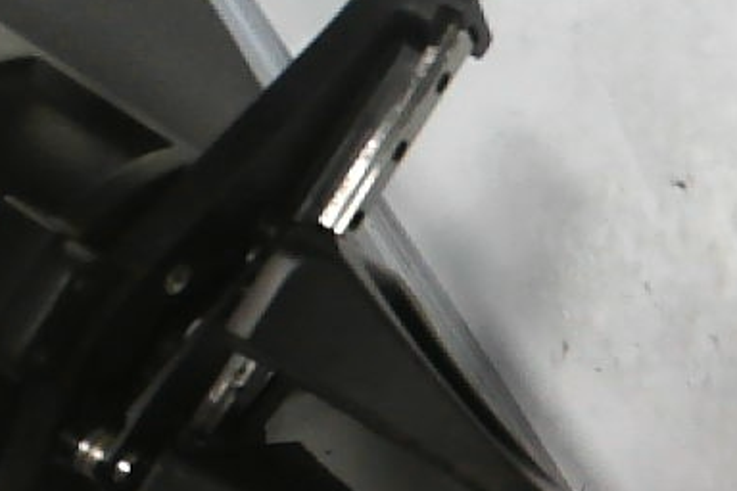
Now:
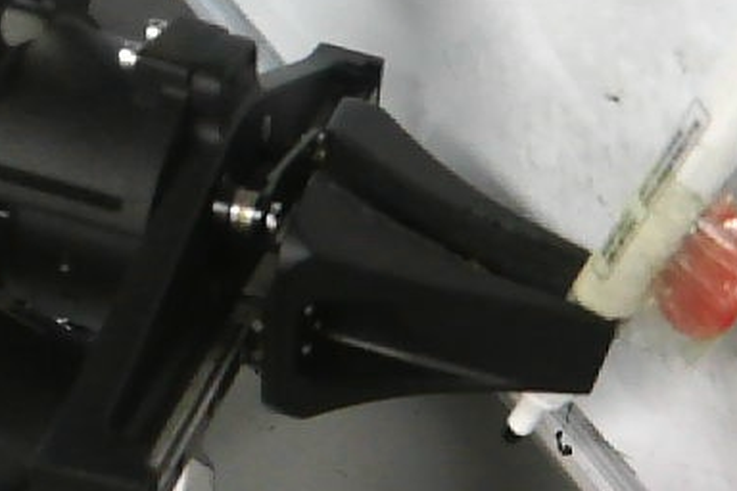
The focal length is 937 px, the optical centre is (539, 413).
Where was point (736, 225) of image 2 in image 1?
moved
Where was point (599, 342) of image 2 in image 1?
moved
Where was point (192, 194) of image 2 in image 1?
moved
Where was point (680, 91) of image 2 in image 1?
out of view
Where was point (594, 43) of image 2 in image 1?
[668, 126]
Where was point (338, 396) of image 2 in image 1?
moved
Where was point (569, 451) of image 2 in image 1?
out of view
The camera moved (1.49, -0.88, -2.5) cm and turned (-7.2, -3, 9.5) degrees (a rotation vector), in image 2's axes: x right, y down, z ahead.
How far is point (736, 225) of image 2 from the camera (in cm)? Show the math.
Match in image 1: it moved, so can't triangulate
Estimated depth ≈ 19.4 cm
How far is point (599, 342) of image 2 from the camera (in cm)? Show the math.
Match in image 1: it moved, so can't triangulate
Estimated depth ≈ 20.4 cm
